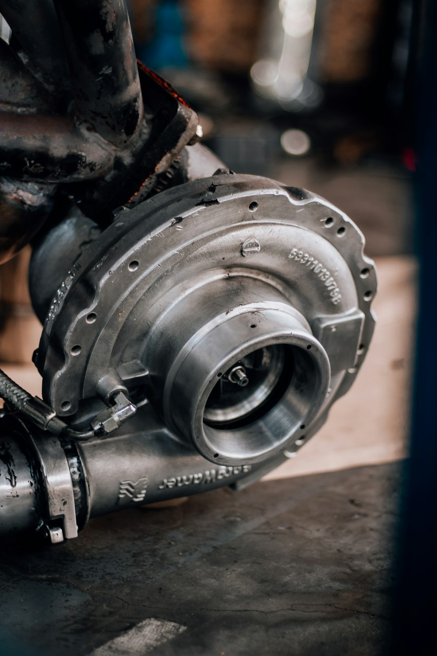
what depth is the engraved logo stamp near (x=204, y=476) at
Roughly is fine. Roughly 32in.
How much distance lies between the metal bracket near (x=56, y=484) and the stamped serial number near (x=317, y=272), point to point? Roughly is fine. Roughly 10in.
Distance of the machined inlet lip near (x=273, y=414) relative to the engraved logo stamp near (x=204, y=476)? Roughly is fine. Roughly 3in.
